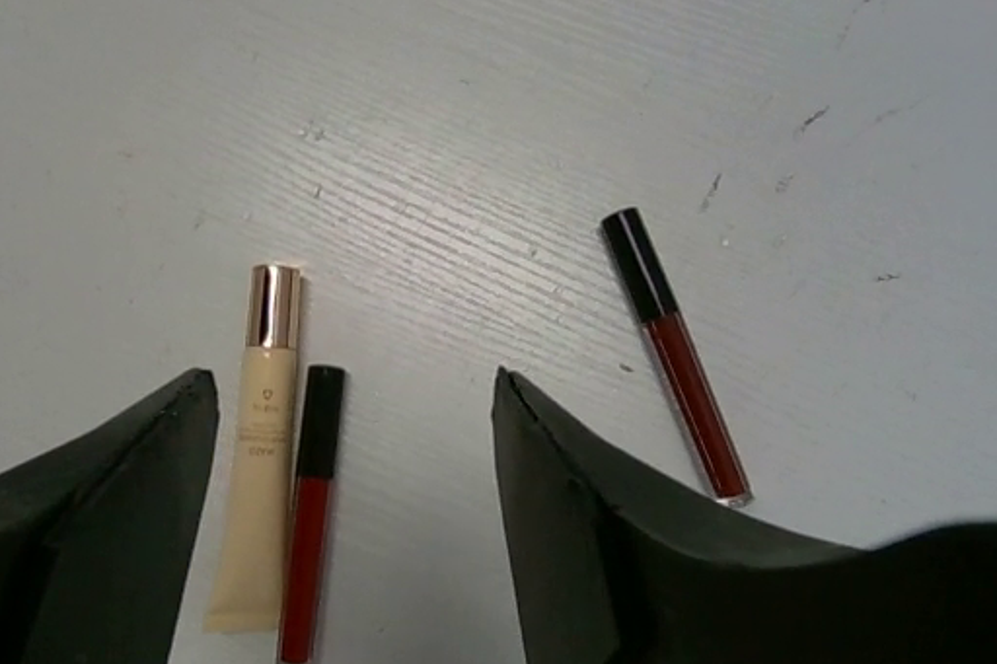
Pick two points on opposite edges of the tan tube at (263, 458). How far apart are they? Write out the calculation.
Real size ≈ 12.7 cm
Edge pixels: (240, 630), (290, 267)
Size in pixels = √((290 - 240)² + (630 - 267)²) = 366 px
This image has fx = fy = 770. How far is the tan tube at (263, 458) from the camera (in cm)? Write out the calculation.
Distance = focal length × real size / size in pixels = 770 × 12.7 / 366 = 26.7 cm
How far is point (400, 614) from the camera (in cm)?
26.1
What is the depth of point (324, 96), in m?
0.288
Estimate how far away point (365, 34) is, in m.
0.289
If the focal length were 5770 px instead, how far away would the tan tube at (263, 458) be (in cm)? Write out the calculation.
Distance = focal length × real size / size in pixels = 5770 × 12.7 / 366 = 200.2 cm
